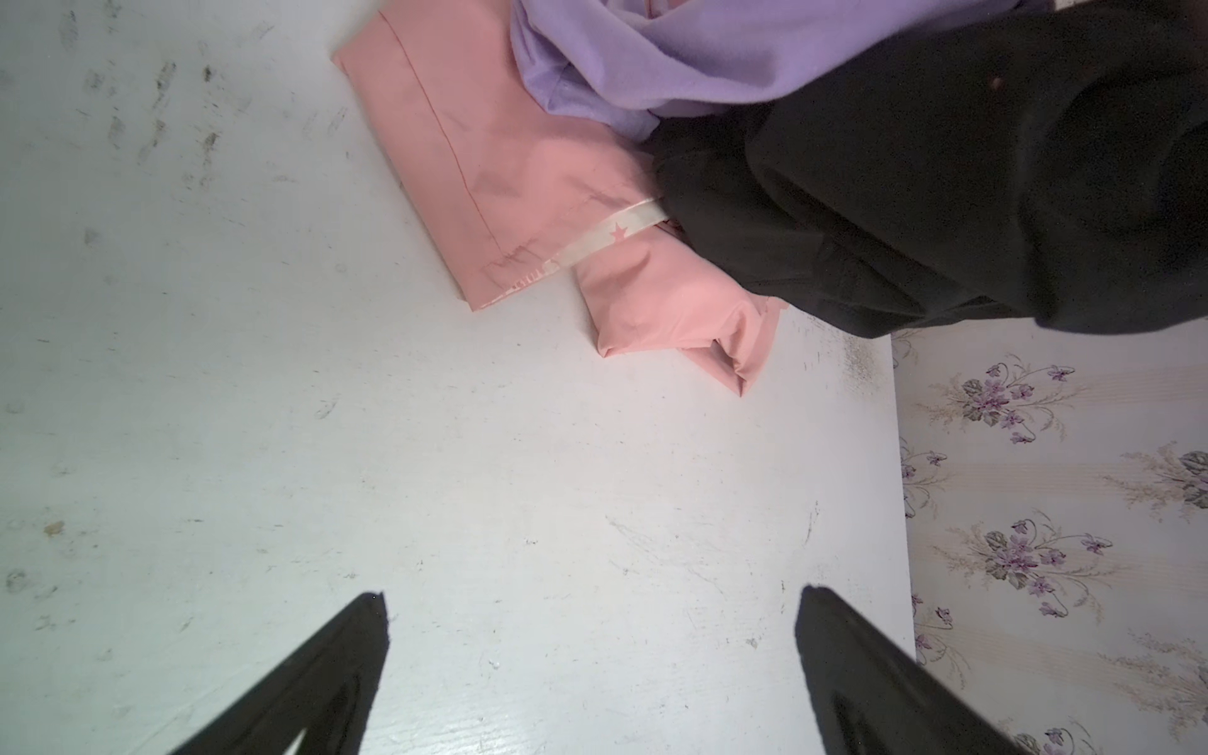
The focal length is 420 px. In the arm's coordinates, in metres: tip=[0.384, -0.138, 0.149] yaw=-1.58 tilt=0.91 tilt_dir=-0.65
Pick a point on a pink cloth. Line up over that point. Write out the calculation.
Pink cloth: pixel (523, 183)
Spot straight below the gripper: (411, 543)
Error right in the image ~ 0.031 m
Error up in the image ~ 0.172 m
Image right, in the arm's axes = (cos(yaw), sin(yaw)) = (cos(-1.58), sin(-1.58)) = (-0.009, -1.000)
Image up, in the arm's axes = (-sin(yaw), cos(yaw)) = (1.000, -0.009)
Move = error right * image right + error up * image up = 0.031 * (-0.009, -1.000) + 0.172 * (1.000, -0.009) = (0.172, -0.033) m
Goal = tip + move = (0.384, -0.138) + (0.172, -0.033) = (0.556, -0.171) m
Distance to move = sqrt(0.172**2 + (-0.033)**2) = 0.175 m
Lined up to begin with (within 0.02 m)? 0.175 >= 0.02, so no
